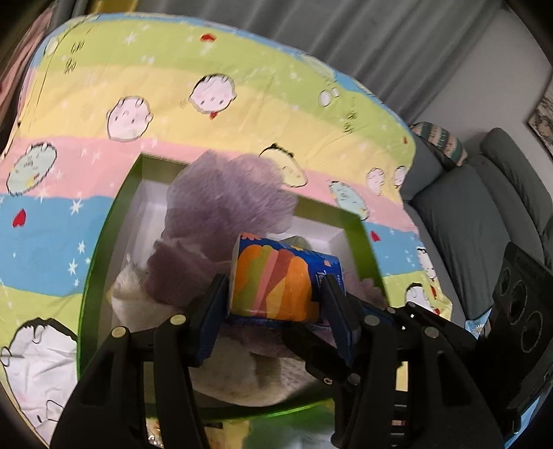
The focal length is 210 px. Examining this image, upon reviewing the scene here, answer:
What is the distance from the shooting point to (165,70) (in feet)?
0.73

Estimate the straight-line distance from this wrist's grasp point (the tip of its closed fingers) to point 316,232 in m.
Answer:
0.17

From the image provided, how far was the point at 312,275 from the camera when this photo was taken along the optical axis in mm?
122

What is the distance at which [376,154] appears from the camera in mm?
476

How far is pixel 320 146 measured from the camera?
0.42 m

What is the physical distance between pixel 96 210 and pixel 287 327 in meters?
0.23

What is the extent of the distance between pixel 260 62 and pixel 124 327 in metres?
0.39

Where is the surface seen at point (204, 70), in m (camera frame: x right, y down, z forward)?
(-0.113, -0.242, 0.250)

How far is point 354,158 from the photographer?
0.46 m

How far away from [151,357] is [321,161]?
0.44m

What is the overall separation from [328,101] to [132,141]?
0.37 m

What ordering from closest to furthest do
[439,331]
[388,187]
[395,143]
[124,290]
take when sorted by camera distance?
[439,331], [124,290], [395,143], [388,187]

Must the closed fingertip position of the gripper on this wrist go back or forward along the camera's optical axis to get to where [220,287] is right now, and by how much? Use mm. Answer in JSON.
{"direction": "back", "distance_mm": 28}

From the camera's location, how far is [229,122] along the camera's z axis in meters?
0.32

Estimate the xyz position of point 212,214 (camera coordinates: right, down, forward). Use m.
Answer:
(-0.047, -0.008, 0.149)

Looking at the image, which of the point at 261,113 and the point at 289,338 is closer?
the point at 289,338

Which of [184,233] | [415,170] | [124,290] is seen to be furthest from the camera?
[415,170]

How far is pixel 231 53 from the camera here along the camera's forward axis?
0.832ft

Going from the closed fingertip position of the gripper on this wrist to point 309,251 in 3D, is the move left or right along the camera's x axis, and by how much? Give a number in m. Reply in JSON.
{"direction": "right", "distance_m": 0.020}

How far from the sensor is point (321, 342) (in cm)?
9.4

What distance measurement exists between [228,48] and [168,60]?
0.329 feet

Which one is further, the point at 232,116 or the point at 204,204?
the point at 232,116

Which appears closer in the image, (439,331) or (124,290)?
(439,331)

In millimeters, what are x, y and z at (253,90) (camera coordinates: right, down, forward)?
(-39, -227, 302)

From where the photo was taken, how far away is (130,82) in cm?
20.4

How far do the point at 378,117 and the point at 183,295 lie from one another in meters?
0.55

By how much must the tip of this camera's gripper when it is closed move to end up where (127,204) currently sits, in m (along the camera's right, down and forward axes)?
(-0.128, -0.053, 0.017)
